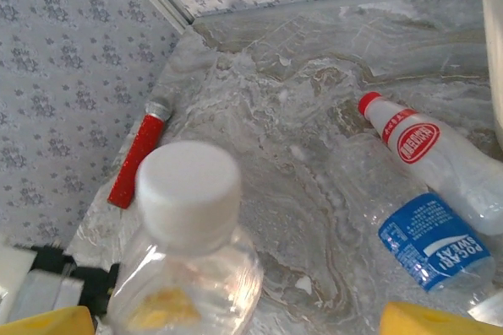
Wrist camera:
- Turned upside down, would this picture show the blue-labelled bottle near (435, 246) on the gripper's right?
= no
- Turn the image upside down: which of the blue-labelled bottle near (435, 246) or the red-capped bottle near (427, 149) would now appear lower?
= the red-capped bottle
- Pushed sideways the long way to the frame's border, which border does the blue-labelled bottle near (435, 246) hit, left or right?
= left
